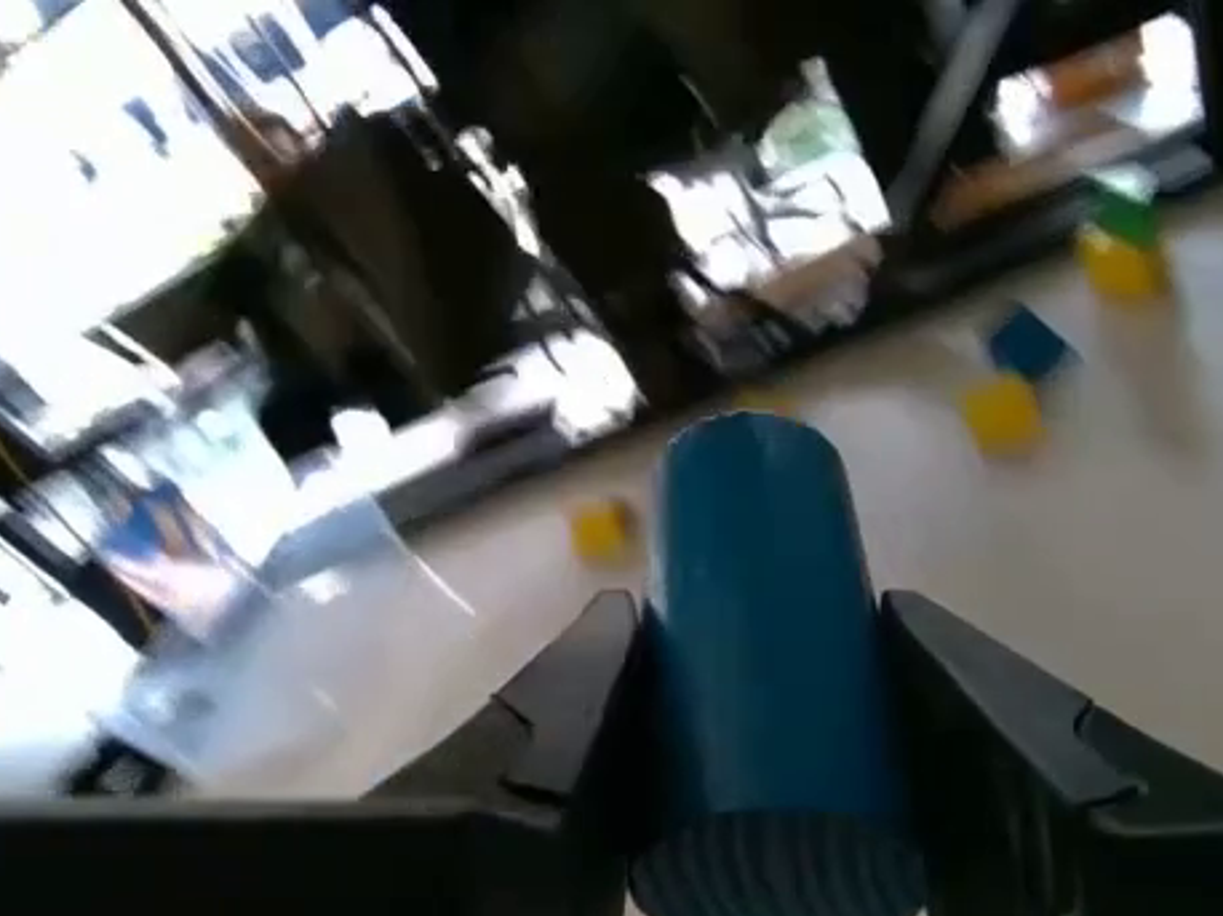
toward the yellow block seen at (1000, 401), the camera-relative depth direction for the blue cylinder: farther
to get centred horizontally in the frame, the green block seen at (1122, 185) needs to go left.
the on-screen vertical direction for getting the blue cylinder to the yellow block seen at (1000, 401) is up
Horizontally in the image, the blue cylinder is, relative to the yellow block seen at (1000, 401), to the left.
